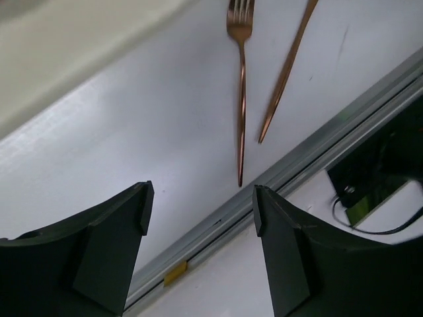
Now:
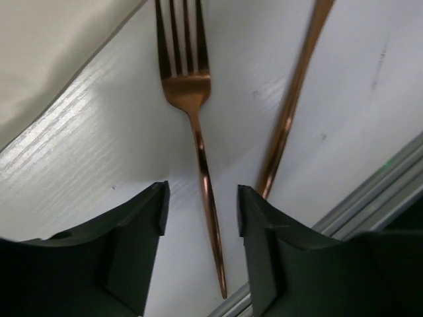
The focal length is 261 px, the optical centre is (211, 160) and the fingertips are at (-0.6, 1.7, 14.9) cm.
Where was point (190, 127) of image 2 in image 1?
[238, 54]
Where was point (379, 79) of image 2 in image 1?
[344, 47]
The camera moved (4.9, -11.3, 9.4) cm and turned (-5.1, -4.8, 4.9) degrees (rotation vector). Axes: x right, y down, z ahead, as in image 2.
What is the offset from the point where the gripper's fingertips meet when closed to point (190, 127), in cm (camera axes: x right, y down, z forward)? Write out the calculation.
Same point in image 1: (238, 54)
Lens distortion: small
Without the rotation = (238, 54) rotated by (5.1, 4.8, -4.9) degrees = (251, 21)
Shift in y = 21 - 127 = -106 px
Pixels from centre = 21 - 160 = -139 px
Depth = (focal length * move down - pixels from centre * move ahead) / shift = (261 * (-11.3) - (-139) * 9.4) / (-106) = (-2949.3 - (-1306.6)) / (-106) = -1642.7 / (-106) = 15.5 cm
Right of the camera = (x - centre x) * depth / focal length = (190 - 211) * 15.5 / 261 = -1.2 cm
Down from the camera = (y - centre y) * depth / focal length = (127 - 160) * 15.5 / 261 = -2.0 cm
From the fingertips = (right, down, depth) - fingertips = (-1.2, -2.0, 15.5) - (-0.6, 1.7, 14.9) = (-0.6, -3.7, 0.6) cm
Between the fingers? no
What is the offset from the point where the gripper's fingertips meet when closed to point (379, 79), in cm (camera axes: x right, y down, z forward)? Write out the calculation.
Same point in image 1: (344, 47)
Lens distortion: small
Without the rotation = (344, 47) rotated by (5.1, 4.8, -4.9) degrees = (368, -1)
Shift in y = -1 - 79 = -80 px
Pixels from centre = -1 - 160 = -161 px
Depth = (focal length * move down - pixels from centre * move ahead) / shift = (261 * (-11.3) - (-161) * 9.4) / (-80) = (-2949.3 - (-1513.4)) / (-80) = -1435.9 / (-80) = 17.9 cm
Right of the camera: about 11.7 cm
Down from the camera: about -5.7 cm
From the fingertips = (right, down, depth) - fingertips = (11.7, -5.7, 17.9) - (-0.6, 1.7, 14.9) = (12.3, -7.4, 3.0) cm
Between the fingers? no
